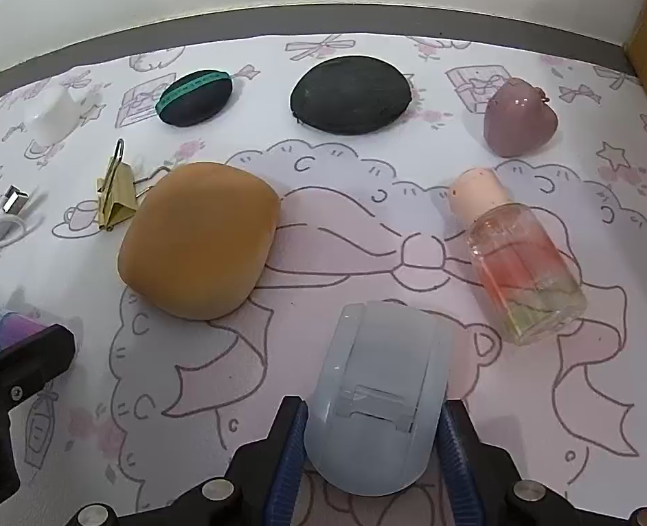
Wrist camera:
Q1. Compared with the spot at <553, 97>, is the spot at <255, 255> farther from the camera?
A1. no

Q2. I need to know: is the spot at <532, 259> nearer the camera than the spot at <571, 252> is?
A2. yes

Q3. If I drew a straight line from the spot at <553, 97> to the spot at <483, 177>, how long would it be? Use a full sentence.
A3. Measured point to point, the spot at <553, 97> and the spot at <483, 177> are 10.0cm apart.

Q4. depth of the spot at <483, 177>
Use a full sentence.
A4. As far as I can tell, the spot at <483, 177> is 13.5cm from the camera.

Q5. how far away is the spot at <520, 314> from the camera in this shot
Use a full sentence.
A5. As far as I can tell, the spot at <520, 314> is 11.9cm from the camera.

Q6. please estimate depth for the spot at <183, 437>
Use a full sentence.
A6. The spot at <183, 437> lies at roughly 12.6cm from the camera.

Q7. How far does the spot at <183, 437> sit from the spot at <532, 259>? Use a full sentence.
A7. The 3D distance between the spot at <532, 259> and the spot at <183, 437> comes to 12.6cm.

